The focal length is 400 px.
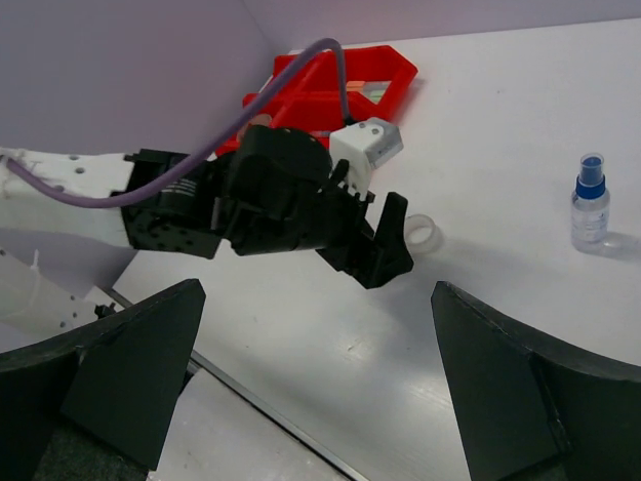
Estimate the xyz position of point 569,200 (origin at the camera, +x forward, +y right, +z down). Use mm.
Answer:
(455, 289, -46)

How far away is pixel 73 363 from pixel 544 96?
638 millimetres

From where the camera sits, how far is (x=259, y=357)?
0.549m

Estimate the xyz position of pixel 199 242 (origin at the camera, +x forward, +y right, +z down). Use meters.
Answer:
(0.330, -0.098, 0.002)

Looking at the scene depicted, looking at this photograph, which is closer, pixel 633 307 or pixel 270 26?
pixel 633 307

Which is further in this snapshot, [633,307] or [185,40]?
[185,40]

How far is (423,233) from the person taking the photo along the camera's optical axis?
52.7 centimetres

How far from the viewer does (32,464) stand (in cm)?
7.1

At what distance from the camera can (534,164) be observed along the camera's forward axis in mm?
501

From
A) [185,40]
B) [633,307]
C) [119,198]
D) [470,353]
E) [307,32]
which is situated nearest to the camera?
[470,353]

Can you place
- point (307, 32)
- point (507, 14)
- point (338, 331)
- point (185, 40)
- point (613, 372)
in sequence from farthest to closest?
point (307, 32), point (185, 40), point (507, 14), point (338, 331), point (613, 372)

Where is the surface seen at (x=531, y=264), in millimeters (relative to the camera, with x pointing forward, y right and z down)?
(438, 234, 26)

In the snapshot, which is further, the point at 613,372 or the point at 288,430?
the point at 288,430

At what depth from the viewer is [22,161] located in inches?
12.12

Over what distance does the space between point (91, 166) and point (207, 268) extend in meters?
0.400

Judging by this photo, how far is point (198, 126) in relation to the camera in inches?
36.30

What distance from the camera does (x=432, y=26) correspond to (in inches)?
28.89

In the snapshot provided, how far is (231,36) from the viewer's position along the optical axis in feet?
3.066

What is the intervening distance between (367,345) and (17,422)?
441 millimetres

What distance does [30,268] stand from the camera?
1.486 feet

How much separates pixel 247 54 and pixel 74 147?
1.495 ft

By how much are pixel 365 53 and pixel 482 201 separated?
0.358m

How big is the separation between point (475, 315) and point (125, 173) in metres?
0.297
